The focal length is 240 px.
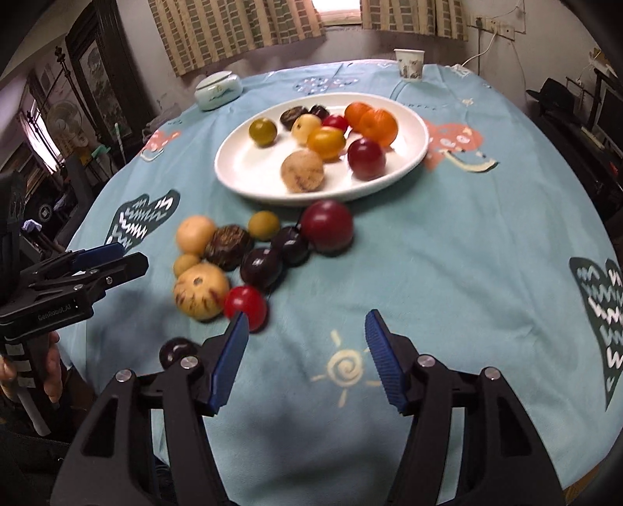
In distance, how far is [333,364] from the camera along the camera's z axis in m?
0.141

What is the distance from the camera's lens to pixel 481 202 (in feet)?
0.608

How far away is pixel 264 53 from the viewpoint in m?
0.903

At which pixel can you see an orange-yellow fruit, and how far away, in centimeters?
(326, 142), 22.8 centimeters

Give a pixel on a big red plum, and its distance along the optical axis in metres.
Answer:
(326, 225), 0.168 metres

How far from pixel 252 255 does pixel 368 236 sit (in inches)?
3.64

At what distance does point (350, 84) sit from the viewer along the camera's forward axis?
1.423ft

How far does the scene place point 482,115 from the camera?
0.886 feet

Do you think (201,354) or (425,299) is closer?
(201,354)

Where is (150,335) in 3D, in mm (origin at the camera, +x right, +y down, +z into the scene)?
(-142, 73, 174)

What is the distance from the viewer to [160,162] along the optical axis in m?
0.385

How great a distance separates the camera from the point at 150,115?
1.237 metres

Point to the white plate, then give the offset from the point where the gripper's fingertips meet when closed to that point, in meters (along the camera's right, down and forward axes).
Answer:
(249, 171), offset (-0.073, -0.138, 0.143)

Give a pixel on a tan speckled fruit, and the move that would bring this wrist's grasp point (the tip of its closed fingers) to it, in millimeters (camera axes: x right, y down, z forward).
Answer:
(301,171), offset (-7, -112, 80)

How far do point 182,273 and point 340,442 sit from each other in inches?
6.92

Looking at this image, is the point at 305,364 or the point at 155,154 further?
the point at 155,154

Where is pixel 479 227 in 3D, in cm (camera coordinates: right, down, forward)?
(15.1, -2.4, 17.1)

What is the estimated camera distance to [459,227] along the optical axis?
0.579 ft

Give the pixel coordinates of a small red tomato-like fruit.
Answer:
[246, 305]

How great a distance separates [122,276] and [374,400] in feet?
0.613

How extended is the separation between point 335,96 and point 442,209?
254 millimetres

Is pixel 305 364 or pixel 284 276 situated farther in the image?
pixel 284 276
